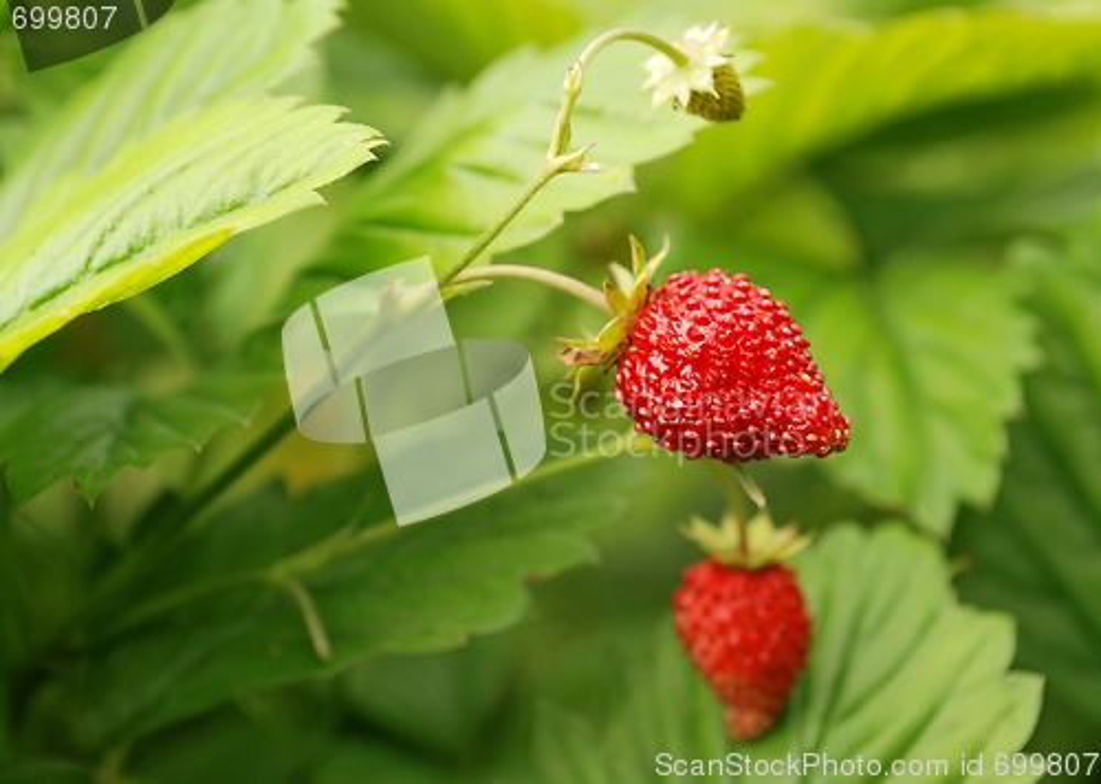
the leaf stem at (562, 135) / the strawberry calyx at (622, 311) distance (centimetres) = 1.3
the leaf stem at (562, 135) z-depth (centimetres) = 14.4
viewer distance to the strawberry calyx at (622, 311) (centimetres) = 14.8
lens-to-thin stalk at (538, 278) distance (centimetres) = 14.7
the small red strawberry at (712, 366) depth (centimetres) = 14.4
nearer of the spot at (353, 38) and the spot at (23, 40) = spot at (23, 40)
